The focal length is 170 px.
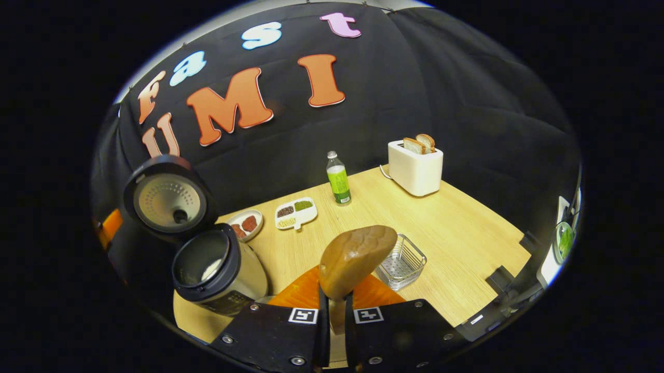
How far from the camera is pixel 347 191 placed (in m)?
0.54

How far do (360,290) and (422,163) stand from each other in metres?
0.45

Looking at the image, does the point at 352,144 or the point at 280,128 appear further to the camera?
the point at 352,144

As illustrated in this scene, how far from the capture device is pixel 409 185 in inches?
20.31

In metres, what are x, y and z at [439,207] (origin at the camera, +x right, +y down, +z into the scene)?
(0.328, 0.060, 0.440)

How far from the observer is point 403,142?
52.8cm

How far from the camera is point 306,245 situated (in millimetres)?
440

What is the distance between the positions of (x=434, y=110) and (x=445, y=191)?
0.52 m

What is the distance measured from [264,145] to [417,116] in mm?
775

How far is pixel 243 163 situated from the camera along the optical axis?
2.100 feet

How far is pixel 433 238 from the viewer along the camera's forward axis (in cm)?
34.9

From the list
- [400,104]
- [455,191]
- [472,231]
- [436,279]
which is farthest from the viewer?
[400,104]

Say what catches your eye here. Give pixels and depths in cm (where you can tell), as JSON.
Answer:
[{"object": "brown wooden spoon", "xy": [355, 259], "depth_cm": 7.3}, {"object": "pale wooden bench", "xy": [456, 233], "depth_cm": 33.4}, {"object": "green-labelled bottle", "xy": [338, 181], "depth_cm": 51.6}, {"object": "small wire-mesh basket", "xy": [410, 261]}]

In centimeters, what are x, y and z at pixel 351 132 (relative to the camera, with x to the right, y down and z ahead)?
(8.0, -28.9, 69.4)

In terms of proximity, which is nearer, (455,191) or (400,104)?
(455,191)

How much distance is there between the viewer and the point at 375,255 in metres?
0.07

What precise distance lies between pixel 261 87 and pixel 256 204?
2.000ft

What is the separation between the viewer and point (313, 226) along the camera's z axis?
50.7 centimetres
